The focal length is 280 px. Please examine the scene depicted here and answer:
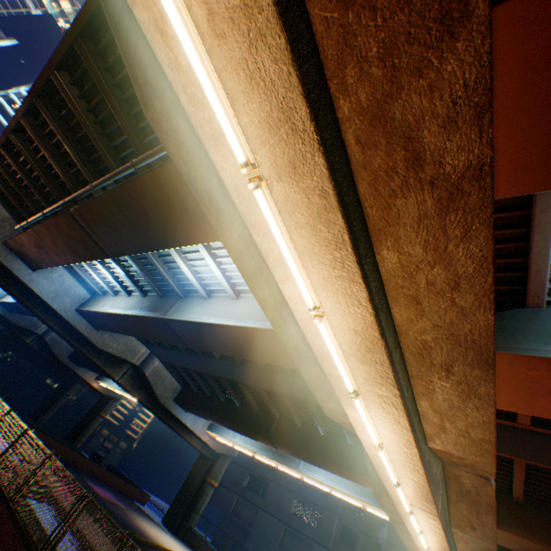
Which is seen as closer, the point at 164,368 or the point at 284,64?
the point at 284,64

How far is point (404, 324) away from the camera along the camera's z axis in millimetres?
4875

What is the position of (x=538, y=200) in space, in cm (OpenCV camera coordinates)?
(436, -125, 457)

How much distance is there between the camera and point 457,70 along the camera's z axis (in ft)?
8.27

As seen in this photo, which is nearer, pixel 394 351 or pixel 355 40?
pixel 355 40

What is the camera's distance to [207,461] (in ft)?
95.2

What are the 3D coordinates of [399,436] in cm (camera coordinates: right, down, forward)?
(287, 372, 639)

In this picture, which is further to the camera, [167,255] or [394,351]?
[167,255]

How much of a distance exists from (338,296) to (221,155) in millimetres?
2602

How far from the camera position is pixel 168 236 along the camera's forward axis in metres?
7.94

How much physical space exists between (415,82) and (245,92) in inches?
66.6

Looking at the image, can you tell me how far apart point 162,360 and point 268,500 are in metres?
24.7

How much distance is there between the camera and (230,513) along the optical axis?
34.6 metres

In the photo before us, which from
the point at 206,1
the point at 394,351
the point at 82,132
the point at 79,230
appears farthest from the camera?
the point at 79,230

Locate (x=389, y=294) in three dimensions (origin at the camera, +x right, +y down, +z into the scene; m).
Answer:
(1.90, 0.31, 4.58)

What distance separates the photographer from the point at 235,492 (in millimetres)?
36312

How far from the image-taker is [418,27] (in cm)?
245

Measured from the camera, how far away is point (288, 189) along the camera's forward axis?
3412mm

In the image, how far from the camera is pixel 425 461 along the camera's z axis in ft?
23.5

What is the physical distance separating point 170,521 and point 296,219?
112 ft

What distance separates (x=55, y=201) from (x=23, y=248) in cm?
408

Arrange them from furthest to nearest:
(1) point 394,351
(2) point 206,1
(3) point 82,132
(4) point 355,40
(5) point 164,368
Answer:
1. (5) point 164,368
2. (3) point 82,132
3. (1) point 394,351
4. (4) point 355,40
5. (2) point 206,1

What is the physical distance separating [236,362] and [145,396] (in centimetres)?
1276
